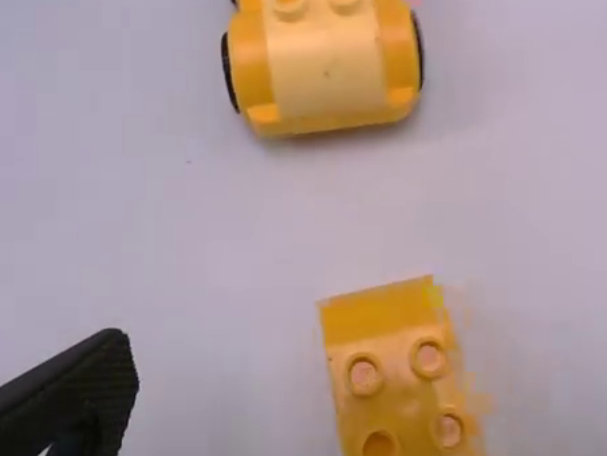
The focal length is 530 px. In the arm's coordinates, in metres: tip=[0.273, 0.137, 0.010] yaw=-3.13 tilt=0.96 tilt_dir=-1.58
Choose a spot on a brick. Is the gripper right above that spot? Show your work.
Brick: at (403, 377)
Going straight down, the gripper lands at: (382, 373)
Error right in the image ≈ 0.005 m
Error up in the image ≈ -0.001 m
Image right, in the arm's axes = (cos(yaw), sin(yaw)) = (cos(-3.13), sin(-3.13)) = (-1.000, -0.012)
Image up, in the arm's axes = (-sin(yaw), cos(yaw)) = (0.012, -1.000)
Move = error right × image right + error up × image up = 0.005 × (-1.000, -0.012) + (-0.001) × (0.012, -1.000) = (-0.005, 0.001) m
New position = tip + move = (0.273, 0.137) + (-0.005, 0.001) = (0.268, 0.138) m
Distance to move = √((-0.005)² + 0.001²) = 0.005 m
Lined up (within 0.02 m)? 0.005 < 0.02, so yes
